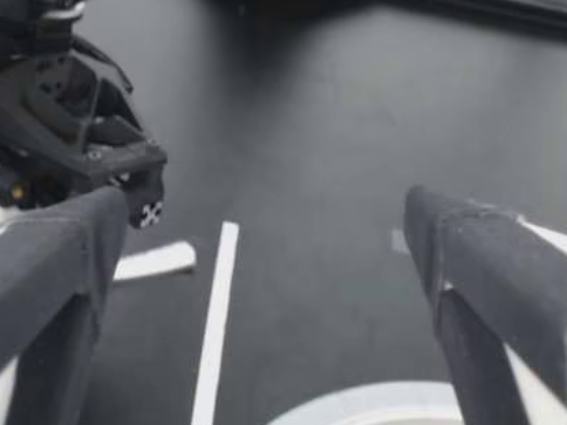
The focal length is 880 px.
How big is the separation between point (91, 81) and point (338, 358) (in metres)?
0.166

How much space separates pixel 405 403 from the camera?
1.234ft

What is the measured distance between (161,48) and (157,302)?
217 millimetres

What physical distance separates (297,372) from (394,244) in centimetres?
10.5

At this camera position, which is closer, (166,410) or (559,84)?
(166,410)

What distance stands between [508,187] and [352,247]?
122mm

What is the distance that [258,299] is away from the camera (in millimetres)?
414

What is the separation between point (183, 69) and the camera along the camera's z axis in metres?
0.547

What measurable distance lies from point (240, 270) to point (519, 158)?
0.700ft

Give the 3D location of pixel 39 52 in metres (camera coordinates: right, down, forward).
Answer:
(-0.087, -0.057, 0.311)

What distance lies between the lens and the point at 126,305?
0.395 m

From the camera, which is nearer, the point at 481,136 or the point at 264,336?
the point at 264,336

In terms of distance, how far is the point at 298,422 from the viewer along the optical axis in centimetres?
35.6

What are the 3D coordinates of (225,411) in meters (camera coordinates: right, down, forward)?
(-0.024, 0.082, 0.364)

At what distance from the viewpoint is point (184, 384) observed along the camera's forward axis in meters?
0.369

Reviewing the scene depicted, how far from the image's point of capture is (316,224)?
46.1cm

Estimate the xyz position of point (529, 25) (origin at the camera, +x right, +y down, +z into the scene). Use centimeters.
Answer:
(19.5, -14.9, 68.8)

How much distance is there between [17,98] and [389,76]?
0.335 m

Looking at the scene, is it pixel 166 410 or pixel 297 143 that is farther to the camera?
pixel 297 143

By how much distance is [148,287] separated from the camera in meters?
0.406

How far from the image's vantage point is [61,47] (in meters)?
0.319
